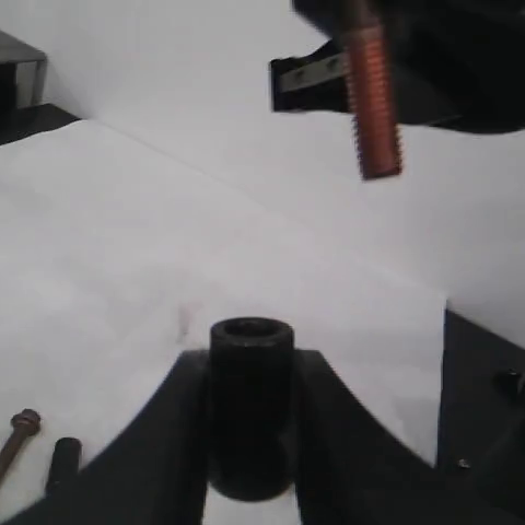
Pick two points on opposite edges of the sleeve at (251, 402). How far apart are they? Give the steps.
Real span ≈ 3.5 cm
Endpoints: (251, 317), (251, 501)
Span in the image = 501 − 317 = 184 px
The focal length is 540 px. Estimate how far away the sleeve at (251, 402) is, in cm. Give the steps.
Distance = focal length × real span / span in the image = 540 × 3.5 / 184 = 10.3 cm
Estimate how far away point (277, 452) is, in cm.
10.5
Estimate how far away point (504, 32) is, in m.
0.173
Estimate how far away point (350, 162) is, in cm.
67.3
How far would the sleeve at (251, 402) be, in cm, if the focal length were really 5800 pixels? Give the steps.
Distance = focal length × real span / span in the image = 5800 × 3.5 / 184 = 110.3 cm
